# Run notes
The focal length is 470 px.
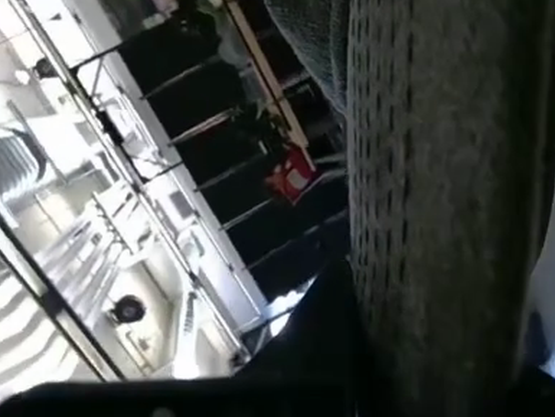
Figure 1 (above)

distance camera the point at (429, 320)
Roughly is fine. About 6 centimeters
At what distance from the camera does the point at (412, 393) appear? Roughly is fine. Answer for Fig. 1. About 6 centimeters
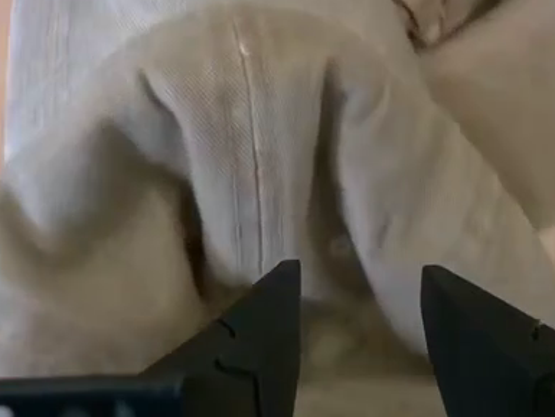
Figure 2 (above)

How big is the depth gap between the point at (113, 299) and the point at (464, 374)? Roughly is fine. About 6 centimeters
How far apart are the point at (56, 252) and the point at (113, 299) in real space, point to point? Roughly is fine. About 2 centimeters
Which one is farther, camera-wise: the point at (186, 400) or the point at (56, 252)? The point at (56, 252)
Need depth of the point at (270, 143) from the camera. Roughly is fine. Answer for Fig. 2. About 12 centimeters
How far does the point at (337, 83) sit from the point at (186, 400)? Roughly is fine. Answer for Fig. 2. About 10 centimeters
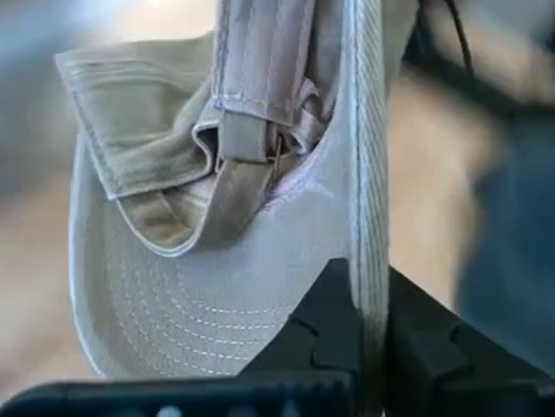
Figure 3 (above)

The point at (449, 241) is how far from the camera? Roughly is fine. About 46 centimeters
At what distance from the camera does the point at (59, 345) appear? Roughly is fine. About 34 centimeters
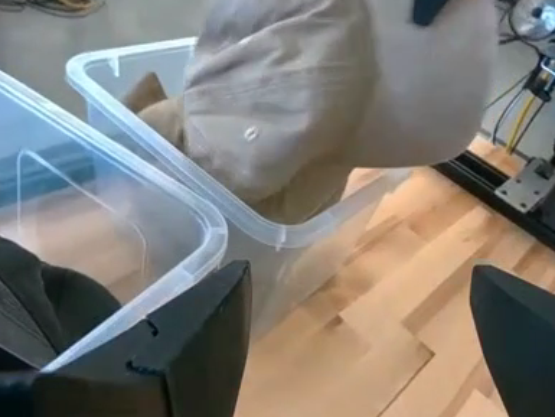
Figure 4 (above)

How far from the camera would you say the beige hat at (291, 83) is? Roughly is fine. About 30 centimeters
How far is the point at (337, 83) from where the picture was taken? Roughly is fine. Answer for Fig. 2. About 12 centimeters
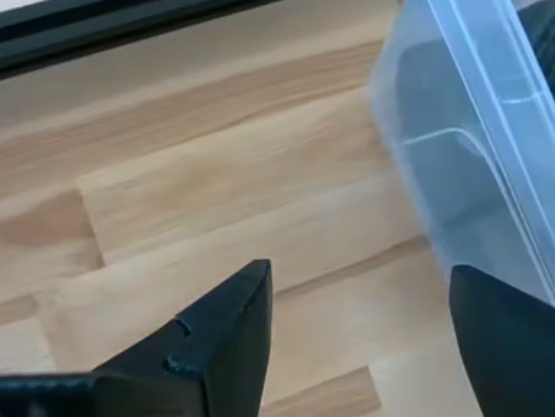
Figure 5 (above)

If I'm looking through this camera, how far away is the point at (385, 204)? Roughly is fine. About 25 centimeters
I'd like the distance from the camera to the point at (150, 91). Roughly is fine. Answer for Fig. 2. About 12 centimeters
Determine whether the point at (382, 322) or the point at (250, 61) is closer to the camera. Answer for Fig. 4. The point at (250, 61)
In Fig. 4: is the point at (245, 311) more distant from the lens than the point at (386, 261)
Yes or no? No
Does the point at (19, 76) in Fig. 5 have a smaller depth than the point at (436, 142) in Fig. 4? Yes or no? Yes
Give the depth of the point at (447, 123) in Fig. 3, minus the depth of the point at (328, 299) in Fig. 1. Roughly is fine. 47 centimeters
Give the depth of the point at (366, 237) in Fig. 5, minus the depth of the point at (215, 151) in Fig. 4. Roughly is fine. -9 centimeters
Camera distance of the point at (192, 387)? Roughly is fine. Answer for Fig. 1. About 4 centimeters
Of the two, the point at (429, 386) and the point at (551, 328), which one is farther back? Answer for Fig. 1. The point at (551, 328)
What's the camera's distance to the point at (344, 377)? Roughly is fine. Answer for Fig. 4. About 42 centimeters
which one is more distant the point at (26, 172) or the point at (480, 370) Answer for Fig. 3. The point at (26, 172)
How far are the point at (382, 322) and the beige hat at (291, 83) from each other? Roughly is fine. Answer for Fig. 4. About 29 centimeters
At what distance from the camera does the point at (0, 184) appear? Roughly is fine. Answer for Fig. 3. About 40 centimeters
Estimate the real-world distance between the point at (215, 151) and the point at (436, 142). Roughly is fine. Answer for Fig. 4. About 16 centimeters
